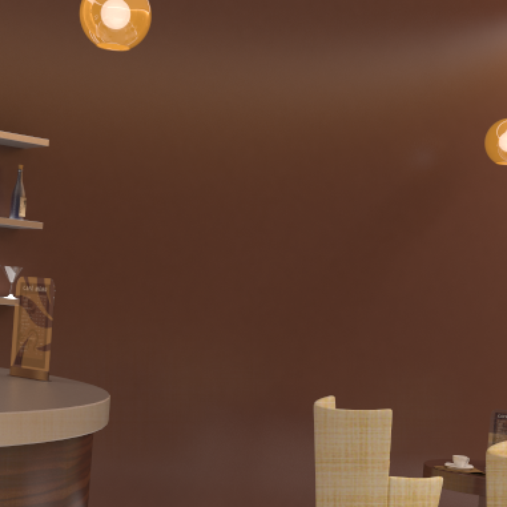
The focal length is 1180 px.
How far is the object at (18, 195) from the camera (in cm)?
641.0
